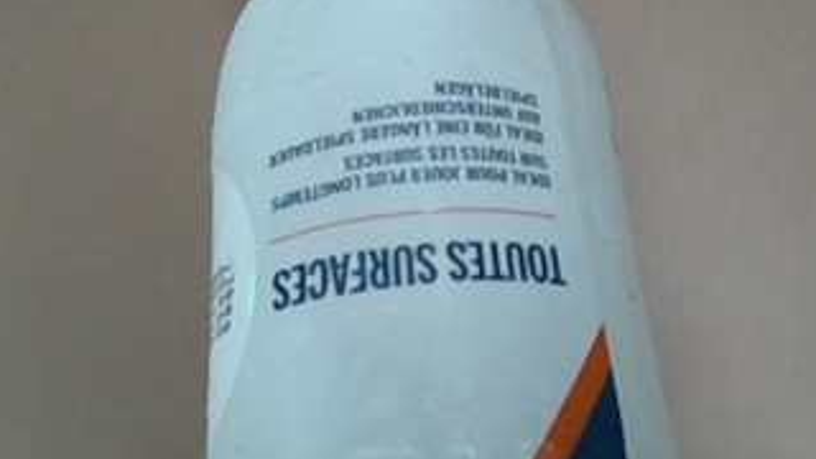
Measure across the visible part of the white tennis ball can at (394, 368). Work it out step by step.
Physical span ≈ 5.9 cm
Edge pixels: (210, 368), (654, 368)
Span in pixels = 654 − 210 = 444 px
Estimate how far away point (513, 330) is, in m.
0.122
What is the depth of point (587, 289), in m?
0.131
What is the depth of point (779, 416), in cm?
38.2
